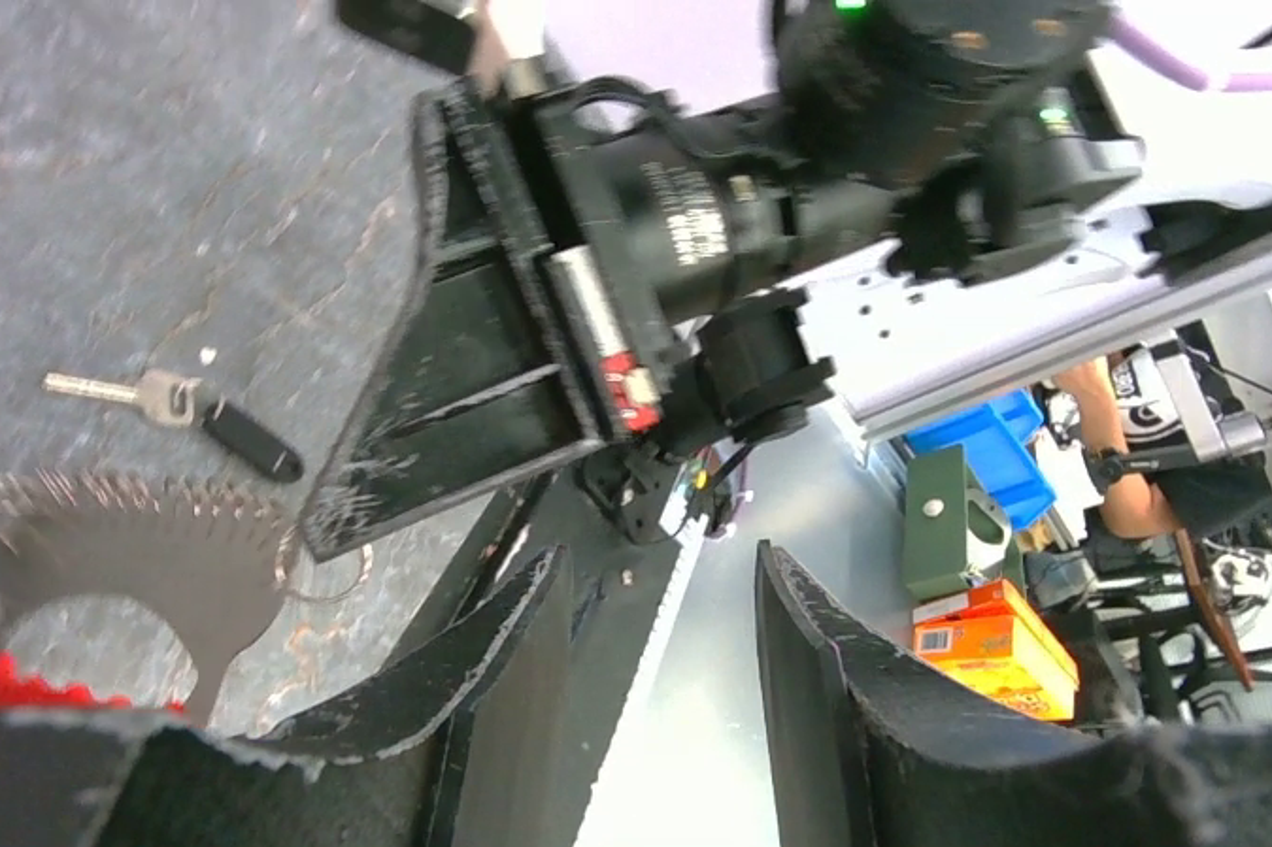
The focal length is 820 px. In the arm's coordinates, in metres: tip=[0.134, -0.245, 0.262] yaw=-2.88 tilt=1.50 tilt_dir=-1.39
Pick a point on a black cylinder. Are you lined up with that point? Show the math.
Black cylinder: pixel (906, 70)
Going straight down, the gripper lands at: (158, 773)
Offset right in the picture ≈ 0.015 m
Offset up in the picture ≈ 0.106 m
Picture right, in the arm's axes = (cos(yaw), sin(yaw)) = (cos(-2.88), sin(-2.88)) = (-0.966, -0.259)
Picture up, in the arm's axes = (-sin(yaw), cos(yaw)) = (0.259, -0.966)
Move = offset right × picture right + offset up × picture up = 0.015 × (-0.966, -0.259) + 0.106 × (0.259, -0.966) = (0.013, -0.106) m
Goal = tip + move = (0.134, -0.245) + (0.013, -0.106) = (0.147, -0.351) m
Length of the move = √(0.013² + (-0.106)²) = 0.107 m
Lined up (within 0.02 m)? 0.107 ≥ 0.02, so no
